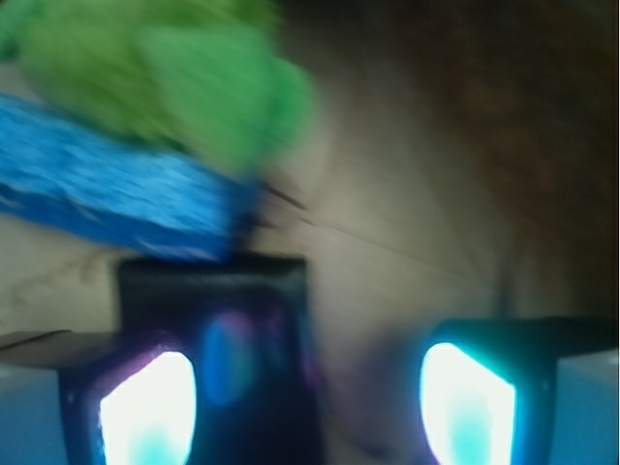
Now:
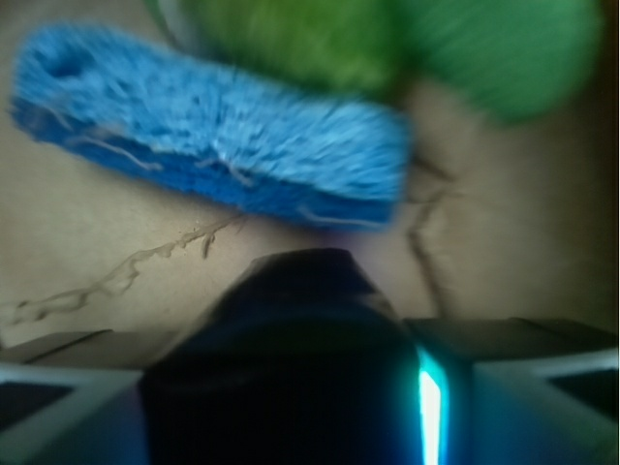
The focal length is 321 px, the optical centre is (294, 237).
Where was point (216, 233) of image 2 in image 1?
[91, 261]
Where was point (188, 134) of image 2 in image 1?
[39, 177]
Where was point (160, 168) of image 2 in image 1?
[20, 205]
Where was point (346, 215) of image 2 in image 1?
[175, 243]
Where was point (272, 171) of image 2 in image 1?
[109, 207]
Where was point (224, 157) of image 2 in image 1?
[69, 196]
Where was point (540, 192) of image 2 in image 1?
[382, 216]
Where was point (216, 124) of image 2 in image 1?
[61, 169]
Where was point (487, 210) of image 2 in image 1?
[336, 233]
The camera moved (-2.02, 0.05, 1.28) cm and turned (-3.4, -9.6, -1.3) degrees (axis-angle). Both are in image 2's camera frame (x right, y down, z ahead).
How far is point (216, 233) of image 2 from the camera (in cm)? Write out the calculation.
In image 1: (91, 261)
Lens distortion: too large to triangulate
Depth ~ 7.7 cm
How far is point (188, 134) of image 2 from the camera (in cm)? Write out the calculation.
In image 1: (39, 177)
Lens distortion: too large to triangulate
Depth ~ 4.9 cm
